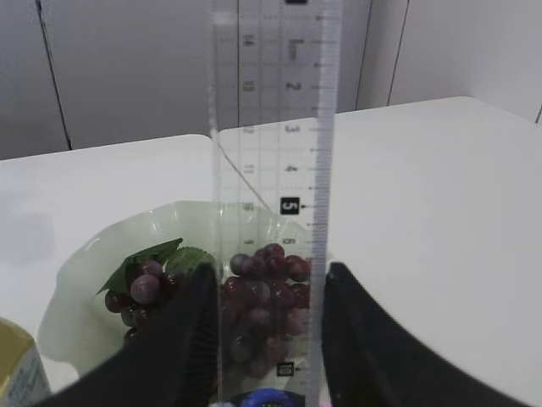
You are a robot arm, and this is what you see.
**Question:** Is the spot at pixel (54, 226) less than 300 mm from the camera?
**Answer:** No.

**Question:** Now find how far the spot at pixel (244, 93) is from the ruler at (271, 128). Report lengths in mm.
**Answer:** 11 mm.

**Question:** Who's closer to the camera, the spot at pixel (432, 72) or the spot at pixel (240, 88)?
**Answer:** The spot at pixel (240, 88).

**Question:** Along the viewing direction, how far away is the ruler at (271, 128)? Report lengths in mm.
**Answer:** 102 mm.

